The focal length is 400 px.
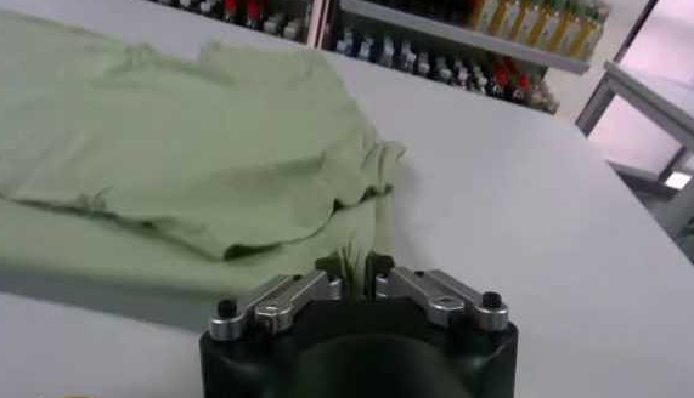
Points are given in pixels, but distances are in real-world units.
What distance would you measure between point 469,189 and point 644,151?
8.099ft

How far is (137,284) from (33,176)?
0.112 meters

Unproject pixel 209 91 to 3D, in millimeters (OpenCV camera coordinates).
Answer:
(-136, -107, 402)

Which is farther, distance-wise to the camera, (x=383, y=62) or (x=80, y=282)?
(x=383, y=62)

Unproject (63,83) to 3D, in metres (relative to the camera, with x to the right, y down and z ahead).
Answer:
(-0.242, -0.099, 0.348)

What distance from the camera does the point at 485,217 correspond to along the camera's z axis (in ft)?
1.212

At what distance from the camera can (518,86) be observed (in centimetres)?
144.5

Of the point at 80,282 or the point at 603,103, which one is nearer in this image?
the point at 80,282

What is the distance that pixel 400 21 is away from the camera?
4.309 feet

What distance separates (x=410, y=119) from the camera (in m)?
0.497

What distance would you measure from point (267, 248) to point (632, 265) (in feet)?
1.107

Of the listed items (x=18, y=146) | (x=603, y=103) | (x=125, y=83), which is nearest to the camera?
(x=18, y=146)

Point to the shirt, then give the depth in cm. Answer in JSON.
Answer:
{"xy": [150, 132], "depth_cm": 32.4}

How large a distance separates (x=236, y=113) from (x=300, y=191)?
13.2 cm

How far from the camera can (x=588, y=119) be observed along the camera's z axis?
130.0 centimetres

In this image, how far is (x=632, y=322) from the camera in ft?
0.996

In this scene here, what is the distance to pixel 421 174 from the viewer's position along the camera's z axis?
0.402 m

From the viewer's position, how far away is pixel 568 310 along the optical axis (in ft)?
0.978
